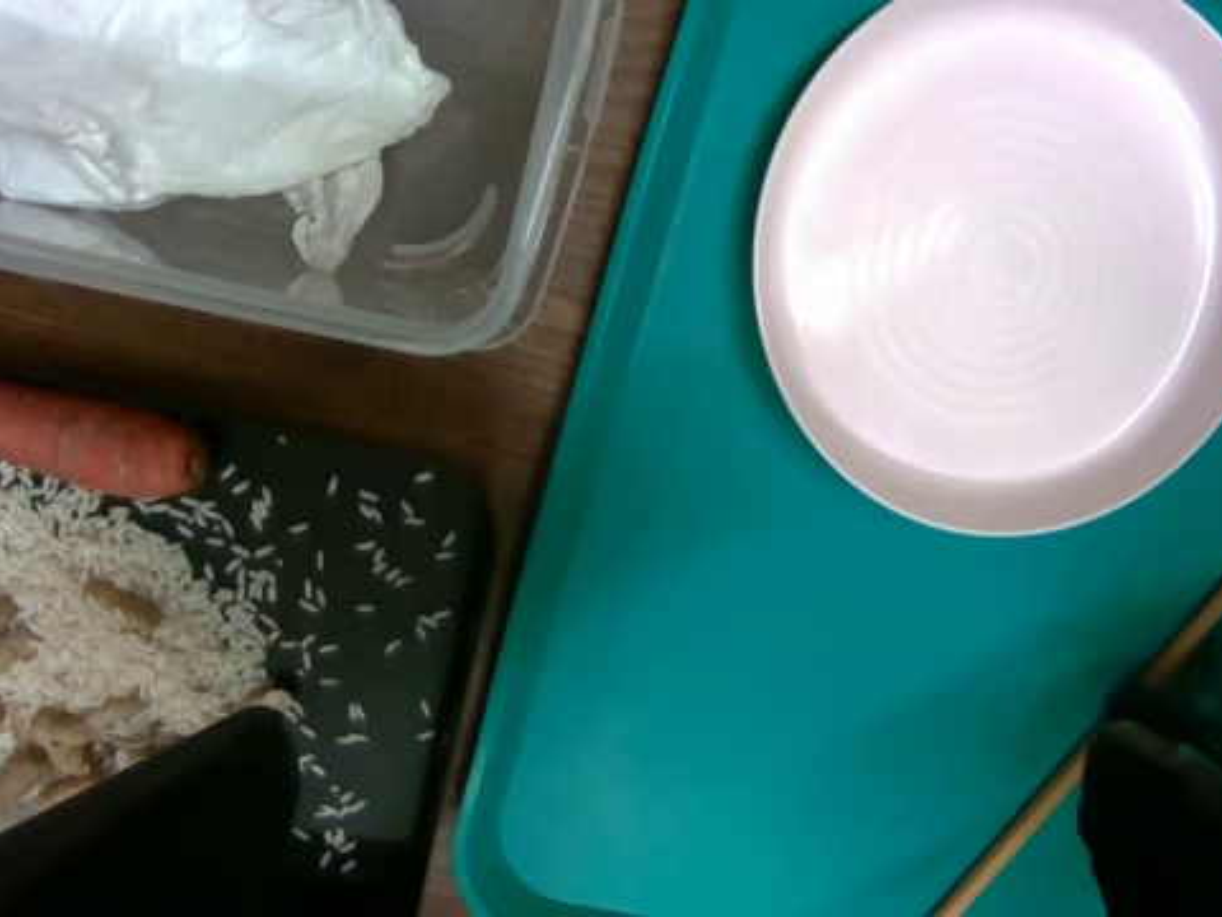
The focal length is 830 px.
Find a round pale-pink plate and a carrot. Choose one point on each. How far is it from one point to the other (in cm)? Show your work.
Round pale-pink plate: pixel (1022, 250), depth ~ 28.9 cm
Carrot: pixel (110, 447), depth ~ 24.4 cm
Offset in the image plane ~ 29.7 cm
Depth offset = 28.9 - 24.4 = 4.5 cm
Total distance = sqrt(offset in the image plane**2 + depth offset**2) = sqrt(29.7**2 + 4.5**2) = 30.0 cm
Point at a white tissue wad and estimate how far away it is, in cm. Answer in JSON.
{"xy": [133, 103], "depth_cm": 21.8}
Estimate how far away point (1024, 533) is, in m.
0.303
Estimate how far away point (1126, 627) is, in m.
0.327
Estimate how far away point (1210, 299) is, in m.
0.300
